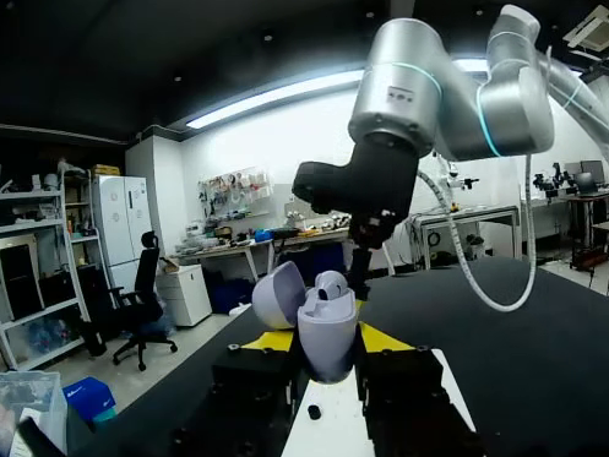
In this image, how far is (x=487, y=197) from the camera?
2.452 m

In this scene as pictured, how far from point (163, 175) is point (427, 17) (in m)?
4.116

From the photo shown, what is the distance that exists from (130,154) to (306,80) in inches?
115.26

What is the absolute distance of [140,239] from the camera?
9.544ft

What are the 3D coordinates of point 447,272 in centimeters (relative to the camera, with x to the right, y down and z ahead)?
(34.5, 10.9, 55.3)

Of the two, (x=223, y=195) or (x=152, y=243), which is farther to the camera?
(x=223, y=195)

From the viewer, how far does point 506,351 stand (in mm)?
208

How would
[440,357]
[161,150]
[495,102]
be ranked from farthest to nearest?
[161,150]
[440,357]
[495,102]

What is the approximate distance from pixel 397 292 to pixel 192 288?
256.3 centimetres

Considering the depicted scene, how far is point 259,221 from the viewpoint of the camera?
3.397 m

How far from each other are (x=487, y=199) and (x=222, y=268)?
3454 millimetres

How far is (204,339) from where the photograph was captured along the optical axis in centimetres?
213.2

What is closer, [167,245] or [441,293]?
[441,293]

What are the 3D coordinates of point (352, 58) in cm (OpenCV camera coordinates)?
(52.3, -205.6, 259.3)

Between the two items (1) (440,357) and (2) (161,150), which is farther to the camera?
(2) (161,150)

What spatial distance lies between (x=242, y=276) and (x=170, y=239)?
116.6 centimetres

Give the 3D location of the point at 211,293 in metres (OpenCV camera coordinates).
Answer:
(-1.119, 0.765, 2.880)

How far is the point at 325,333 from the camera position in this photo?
0.093m

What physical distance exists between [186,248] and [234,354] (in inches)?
140.26

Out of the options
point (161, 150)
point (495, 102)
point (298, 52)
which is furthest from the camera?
point (161, 150)

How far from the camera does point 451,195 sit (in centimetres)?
250.7

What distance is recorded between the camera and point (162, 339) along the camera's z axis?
1954 mm

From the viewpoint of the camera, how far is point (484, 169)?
2.459 meters
